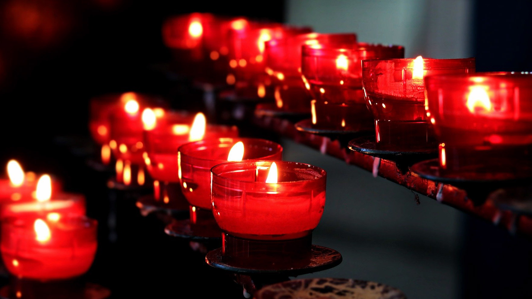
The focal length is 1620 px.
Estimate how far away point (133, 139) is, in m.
1.204
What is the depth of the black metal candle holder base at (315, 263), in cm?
87.2
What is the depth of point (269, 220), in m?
0.874
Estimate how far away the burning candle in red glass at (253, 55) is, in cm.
116.3
